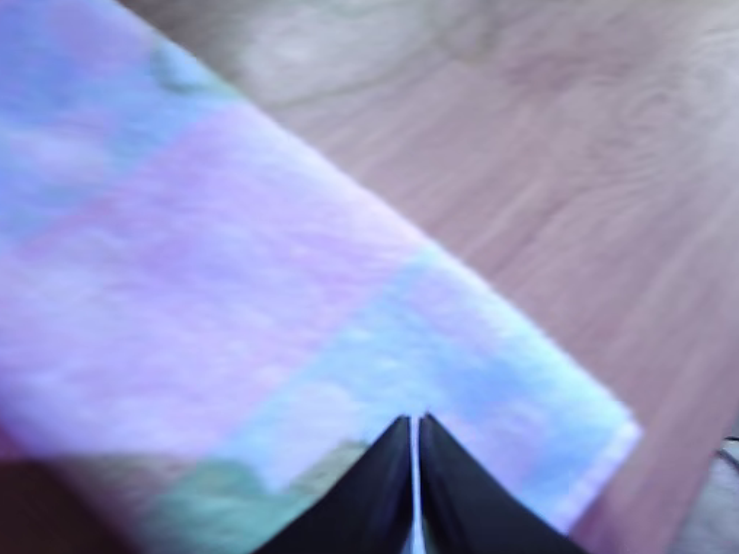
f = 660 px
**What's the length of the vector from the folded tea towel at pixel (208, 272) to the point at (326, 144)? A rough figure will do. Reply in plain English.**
Close to 83mm.

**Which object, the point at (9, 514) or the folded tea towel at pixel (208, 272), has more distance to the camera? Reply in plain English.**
The folded tea towel at pixel (208, 272), it's more distant.

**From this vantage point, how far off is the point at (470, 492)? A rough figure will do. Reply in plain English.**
97mm, roughly.

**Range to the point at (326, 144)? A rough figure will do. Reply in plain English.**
Its depth is about 250mm.

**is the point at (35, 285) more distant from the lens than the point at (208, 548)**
yep

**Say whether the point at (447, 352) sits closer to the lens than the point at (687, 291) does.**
yep

